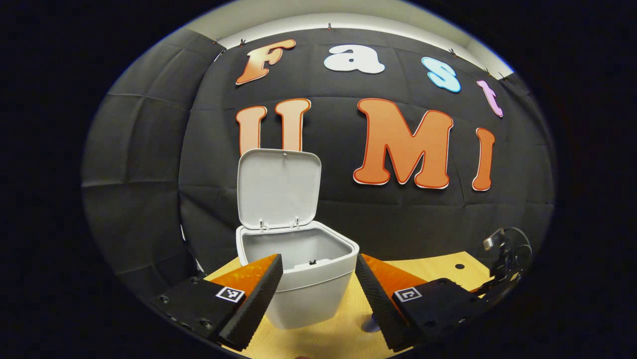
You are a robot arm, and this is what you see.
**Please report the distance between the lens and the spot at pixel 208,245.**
Maybe 60.6 cm.

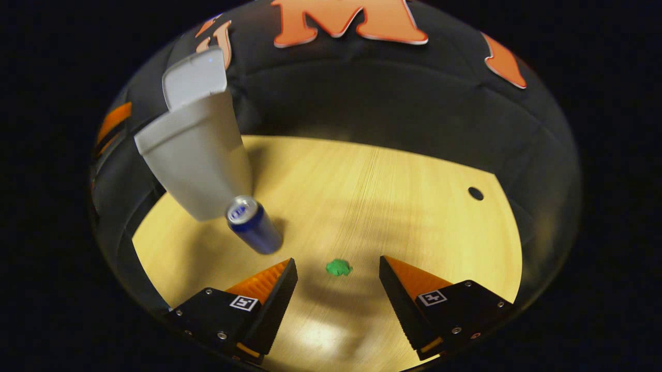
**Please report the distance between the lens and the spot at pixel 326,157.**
Maybe 47.6 cm.

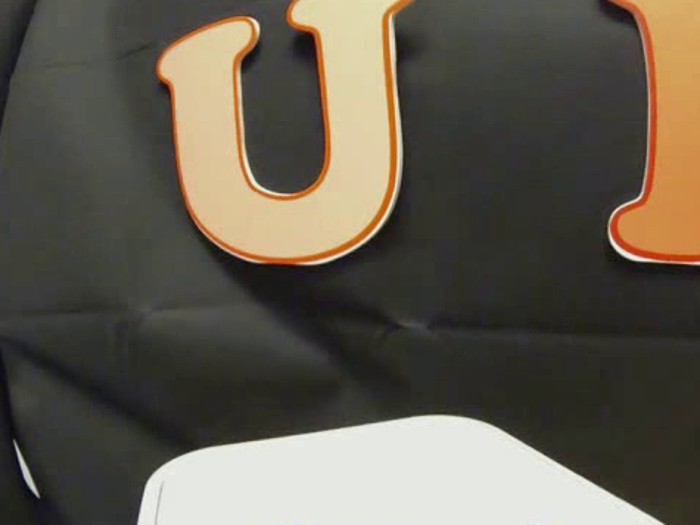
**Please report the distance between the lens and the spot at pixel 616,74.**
Maybe 32.0 cm.

